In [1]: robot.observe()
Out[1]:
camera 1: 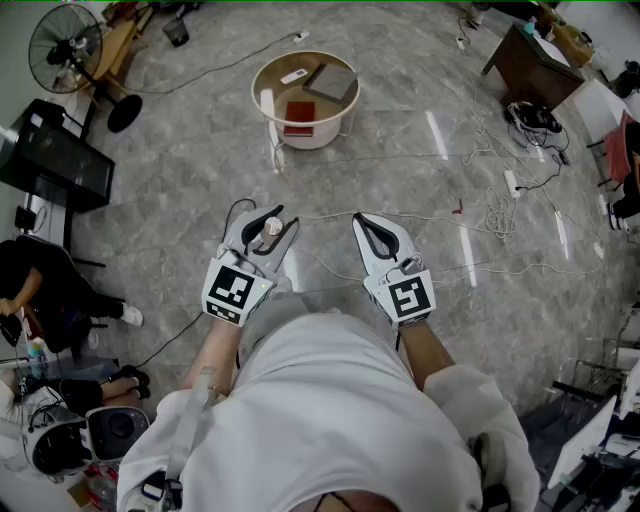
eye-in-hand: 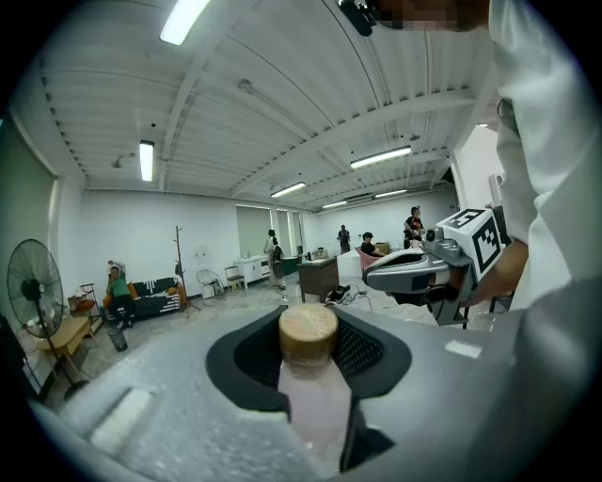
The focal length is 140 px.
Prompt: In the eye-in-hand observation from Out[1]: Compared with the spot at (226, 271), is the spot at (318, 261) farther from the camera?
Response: nope

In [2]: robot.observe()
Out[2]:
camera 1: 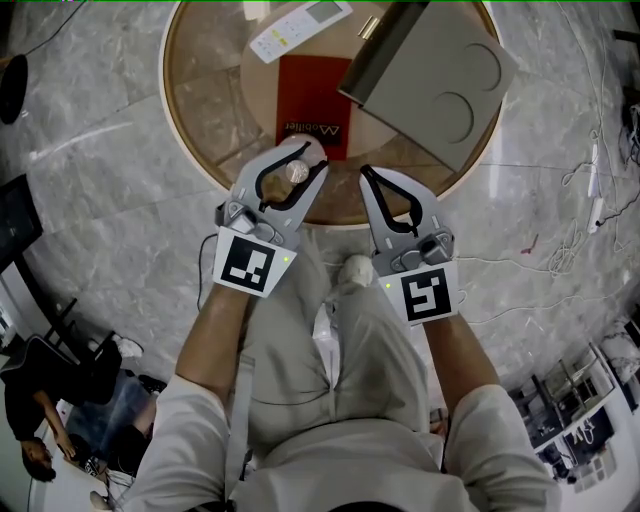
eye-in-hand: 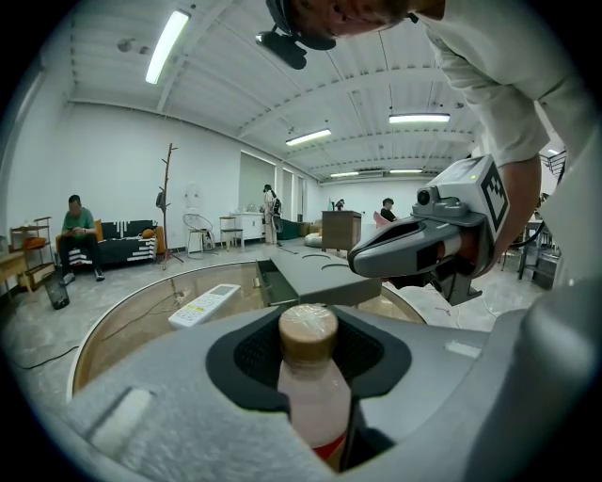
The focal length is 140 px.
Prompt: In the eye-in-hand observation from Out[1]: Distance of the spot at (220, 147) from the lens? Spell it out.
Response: one hundred ninety-six centimetres

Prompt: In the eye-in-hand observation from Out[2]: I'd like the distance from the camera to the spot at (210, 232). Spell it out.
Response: two hundred seventy-two centimetres

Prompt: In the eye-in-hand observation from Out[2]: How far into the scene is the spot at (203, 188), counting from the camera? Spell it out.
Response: two hundred sixty-three centimetres

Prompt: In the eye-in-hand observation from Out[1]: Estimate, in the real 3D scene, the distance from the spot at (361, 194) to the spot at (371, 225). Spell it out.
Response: one hundred thirty-eight centimetres

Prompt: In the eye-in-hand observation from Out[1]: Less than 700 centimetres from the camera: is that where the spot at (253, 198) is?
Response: yep

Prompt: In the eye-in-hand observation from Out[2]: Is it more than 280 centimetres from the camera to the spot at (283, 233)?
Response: yep

